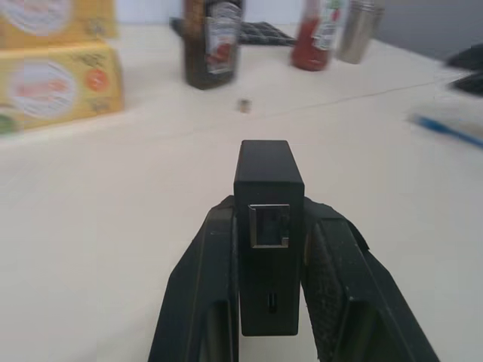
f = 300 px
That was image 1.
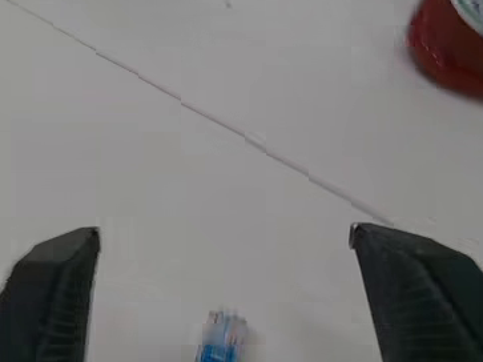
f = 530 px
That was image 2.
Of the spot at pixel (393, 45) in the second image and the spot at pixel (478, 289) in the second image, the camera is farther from the spot at pixel (393, 45) in the second image.
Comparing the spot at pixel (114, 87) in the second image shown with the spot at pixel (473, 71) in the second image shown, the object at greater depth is the spot at pixel (473, 71) in the second image shown.
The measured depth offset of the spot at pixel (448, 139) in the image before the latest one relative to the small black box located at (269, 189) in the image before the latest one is 256 mm.
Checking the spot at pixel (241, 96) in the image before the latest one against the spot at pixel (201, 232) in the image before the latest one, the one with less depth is the spot at pixel (201, 232) in the image before the latest one.
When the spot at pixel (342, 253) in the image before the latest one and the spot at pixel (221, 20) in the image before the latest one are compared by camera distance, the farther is the spot at pixel (221, 20) in the image before the latest one.
